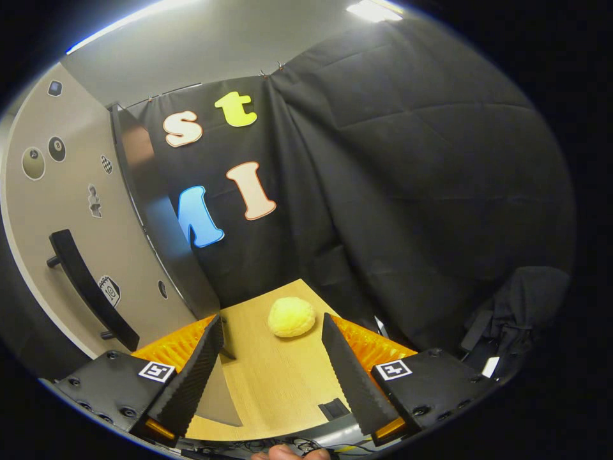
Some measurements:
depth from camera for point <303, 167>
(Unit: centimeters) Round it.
I'd say 92 centimeters.
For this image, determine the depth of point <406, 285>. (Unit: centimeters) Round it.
Looks like 83 centimeters.
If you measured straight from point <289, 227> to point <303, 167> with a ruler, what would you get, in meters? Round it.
About 0.33 meters apart.
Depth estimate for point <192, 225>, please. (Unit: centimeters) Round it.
Roughly 78 centimeters from the viewpoint.
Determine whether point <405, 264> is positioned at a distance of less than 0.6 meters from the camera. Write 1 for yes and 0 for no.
0
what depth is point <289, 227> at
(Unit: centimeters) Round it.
Maybe 99 centimeters.
